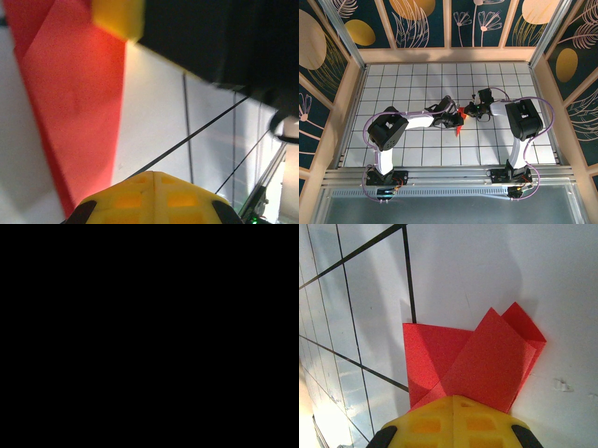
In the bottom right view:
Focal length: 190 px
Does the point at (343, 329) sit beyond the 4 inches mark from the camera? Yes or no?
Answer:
Yes
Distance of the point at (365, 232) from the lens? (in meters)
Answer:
0.125 meters
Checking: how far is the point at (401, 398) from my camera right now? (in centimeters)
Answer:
13.7 centimeters
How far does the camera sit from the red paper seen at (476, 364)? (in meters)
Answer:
0.076 meters
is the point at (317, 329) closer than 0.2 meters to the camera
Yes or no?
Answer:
No
